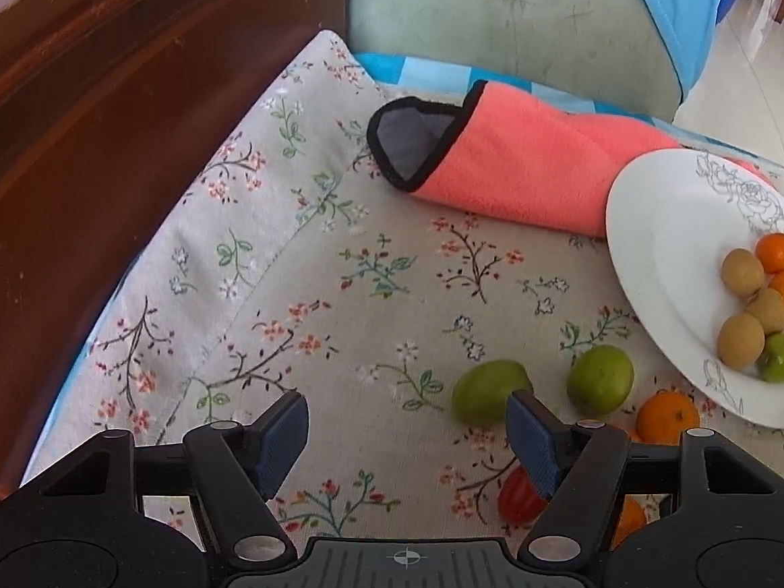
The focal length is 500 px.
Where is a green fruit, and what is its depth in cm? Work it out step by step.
Location: (488, 392)
Opposite edges: (460, 422), (516, 362)
Size in the image = √((516 − 460)² + (422 − 362)²) = 82 px
Real size ≈ 3.5 cm
Distance = focal length × real size / size in the image = 500 × 3.5 / 82 = 21.3 cm
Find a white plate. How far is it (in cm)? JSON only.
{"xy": [636, 220], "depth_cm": 27.7}
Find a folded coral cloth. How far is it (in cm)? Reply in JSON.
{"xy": [528, 166], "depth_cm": 28.7}
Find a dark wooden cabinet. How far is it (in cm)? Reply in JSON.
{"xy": [71, 98], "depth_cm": 15.7}
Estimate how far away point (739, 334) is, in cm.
21.9
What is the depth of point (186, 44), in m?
0.21
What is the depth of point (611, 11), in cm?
34.2
